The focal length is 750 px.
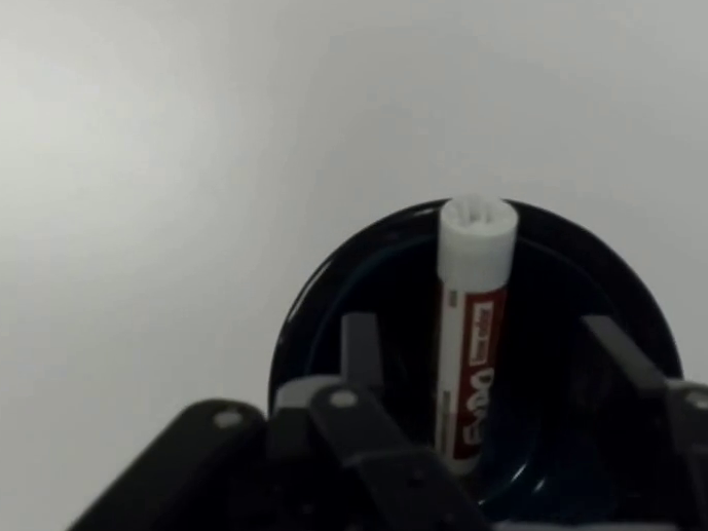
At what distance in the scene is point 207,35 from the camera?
0.972 ft

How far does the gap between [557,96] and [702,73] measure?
0.193 ft

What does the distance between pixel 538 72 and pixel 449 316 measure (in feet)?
0.462

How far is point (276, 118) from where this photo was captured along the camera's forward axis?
11.47 inches

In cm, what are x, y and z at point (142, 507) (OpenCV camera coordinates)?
(-2.7, 3.1, 9.6)

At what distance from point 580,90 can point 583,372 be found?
0.548 ft

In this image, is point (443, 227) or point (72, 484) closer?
point (443, 227)

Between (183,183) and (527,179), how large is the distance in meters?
0.132

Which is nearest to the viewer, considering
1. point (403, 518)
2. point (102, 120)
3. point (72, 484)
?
point (403, 518)

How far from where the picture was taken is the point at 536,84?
0.981ft

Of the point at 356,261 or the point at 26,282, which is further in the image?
the point at 26,282

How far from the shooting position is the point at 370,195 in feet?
0.944

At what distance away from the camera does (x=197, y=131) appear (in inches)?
11.37

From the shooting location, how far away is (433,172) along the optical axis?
11.44 inches

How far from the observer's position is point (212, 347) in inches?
10.81

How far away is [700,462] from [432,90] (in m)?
0.217

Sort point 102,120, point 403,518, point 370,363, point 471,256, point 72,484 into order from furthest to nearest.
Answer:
point 102,120, point 72,484, point 471,256, point 370,363, point 403,518

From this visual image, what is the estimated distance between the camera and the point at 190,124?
0.949 ft

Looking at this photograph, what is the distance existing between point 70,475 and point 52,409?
0.024m

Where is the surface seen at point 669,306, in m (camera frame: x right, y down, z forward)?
(0.118, 0.015, 0.286)

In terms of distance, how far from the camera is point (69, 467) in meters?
0.264

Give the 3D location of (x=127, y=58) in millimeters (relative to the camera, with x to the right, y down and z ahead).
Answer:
(-88, -81, 293)

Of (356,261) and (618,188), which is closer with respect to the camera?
(356,261)
